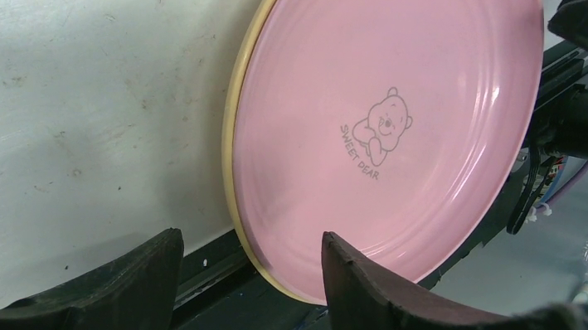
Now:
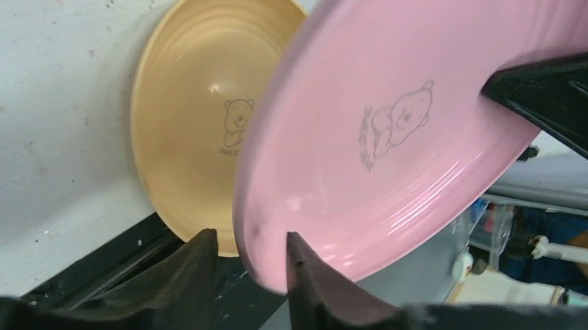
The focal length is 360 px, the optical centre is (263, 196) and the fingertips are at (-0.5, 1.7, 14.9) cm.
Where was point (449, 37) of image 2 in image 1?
out of view
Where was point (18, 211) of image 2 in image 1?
[41, 230]
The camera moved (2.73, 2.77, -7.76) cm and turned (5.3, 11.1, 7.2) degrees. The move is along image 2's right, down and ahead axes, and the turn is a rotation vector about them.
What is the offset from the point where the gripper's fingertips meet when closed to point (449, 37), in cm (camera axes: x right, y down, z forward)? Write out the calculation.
Same point in image 1: out of view, so can't triangulate
Depth ≈ 15.1 cm
Right of the camera = (x - centre x) · depth / focal length = (449 - 263) · 15.1 / 360 = 7.8 cm
Down from the camera = (y - centre y) · depth / focal length = (37 - 196) · 15.1 / 360 = -6.7 cm
From the fingertips = (right, down, depth) - fingertips = (7.8, -6.7, 15.1) - (-0.5, 1.7, 14.9) = (8.3, -8.4, 0.2) cm
Between the fingers? no
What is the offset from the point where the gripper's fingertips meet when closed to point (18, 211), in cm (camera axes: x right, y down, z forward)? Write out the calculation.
Same point in image 1: (41, 230)
Lens distortion: small
With the camera's turn undone = (41, 230) rotated by (-5.3, -11.1, -7.2) degrees = (-66, 310)
Shift in y = 310 - 211 = 99 px
Pixels from centre = 310 - 196 = 114 px
Depth = (focal length · move down - pixels from centre · move ahead) / shift = (360 · 2.77 - 114 · (-7.76)) / 99 = (997.2 - (-884.64)) / 99 = 1881.84 / 99 = 19.0 cm
Right of the camera ≈ -13.1 cm
Down from the camera ≈ 0.8 cm
From the fingertips = (right, down, depth) - fingertips = (-13.1, 0.8, 19.0) - (-0.5, 1.7, 14.9) = (-12.6, -0.9, 4.1) cm
Between the fingers? no
